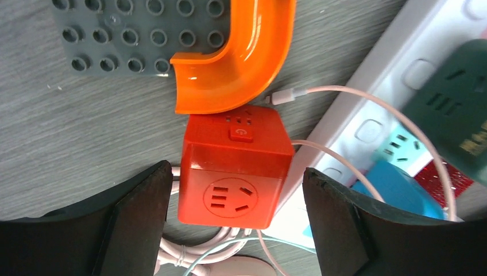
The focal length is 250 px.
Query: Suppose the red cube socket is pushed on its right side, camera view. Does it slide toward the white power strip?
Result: no
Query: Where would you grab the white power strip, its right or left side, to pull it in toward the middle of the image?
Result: left
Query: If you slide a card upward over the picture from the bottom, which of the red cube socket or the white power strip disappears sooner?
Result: the red cube socket
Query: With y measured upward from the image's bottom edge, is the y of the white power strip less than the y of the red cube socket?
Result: no
